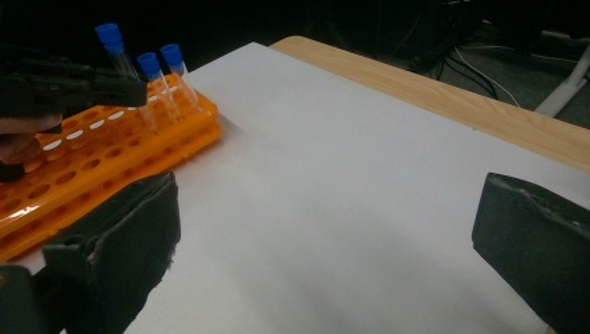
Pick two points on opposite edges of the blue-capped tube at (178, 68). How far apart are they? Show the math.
Actual size ≈ 7.1 cm
Edges: (167, 44), (198, 110)
Apparent size = √((198 − 167)² + (110 − 44)²) = 73 px
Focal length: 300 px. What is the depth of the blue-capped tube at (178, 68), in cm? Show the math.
Distance = focal length × actual size / apparent size = 300 × 7.1 / 73 = 29.2 cm
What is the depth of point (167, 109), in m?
0.309
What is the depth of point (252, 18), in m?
1.286
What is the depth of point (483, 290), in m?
0.209
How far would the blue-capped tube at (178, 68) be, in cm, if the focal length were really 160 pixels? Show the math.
Distance = focal length × actual size / apparent size = 160 × 7.1 / 73 = 15.6 cm
